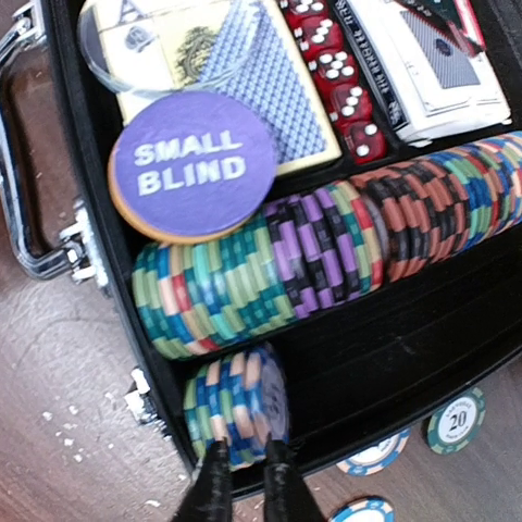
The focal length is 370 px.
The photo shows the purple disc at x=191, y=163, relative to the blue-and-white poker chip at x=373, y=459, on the left.
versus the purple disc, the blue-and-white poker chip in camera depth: farther
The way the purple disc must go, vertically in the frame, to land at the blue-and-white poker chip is down.
